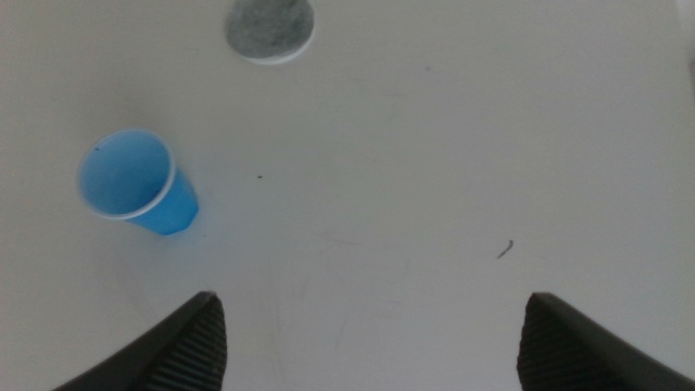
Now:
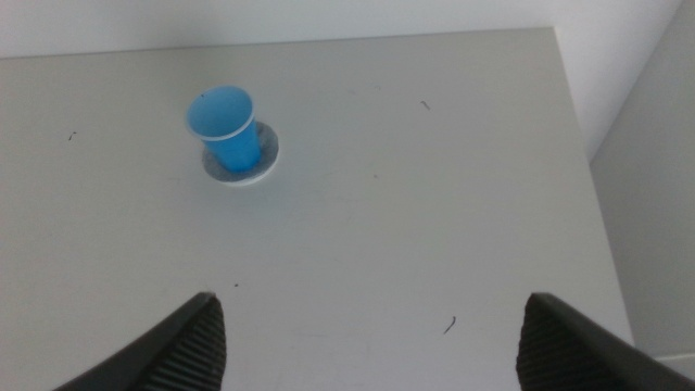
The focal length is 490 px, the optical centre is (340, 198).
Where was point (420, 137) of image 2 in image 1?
[487, 20]
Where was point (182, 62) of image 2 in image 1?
out of view
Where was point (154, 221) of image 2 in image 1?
[167, 92]
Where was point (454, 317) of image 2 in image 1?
[503, 232]
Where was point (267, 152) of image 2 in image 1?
[301, 24]
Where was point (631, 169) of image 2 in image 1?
out of view
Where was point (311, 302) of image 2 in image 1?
[338, 199]
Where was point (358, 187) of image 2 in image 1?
[405, 74]
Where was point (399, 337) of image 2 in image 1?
[435, 247]
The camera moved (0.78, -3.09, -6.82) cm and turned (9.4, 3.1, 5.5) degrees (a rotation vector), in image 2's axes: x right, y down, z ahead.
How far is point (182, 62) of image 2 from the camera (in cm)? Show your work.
Same point in image 1: out of view, so can't triangulate
Estimated depth ≈ 66.3 cm
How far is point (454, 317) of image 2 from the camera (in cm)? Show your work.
Same point in image 1: (503, 232)
Lens distortion: small
Without the rotation = (503, 232) rotated by (-9.4, -3.1, -5.5) degrees = (484, 298)
Shift in x = 484 - 454 = 30 px
Pixels from centre = 484 - 340 = 144 px
Depth = (focal length * move right - pixels from centre * move ahead) / shift = (490 * 0.78 - 144 * (-6.82)) / 30 = (382.2 - (-982.08)) / 30 = 1364.28 / 30 = 45.5 cm
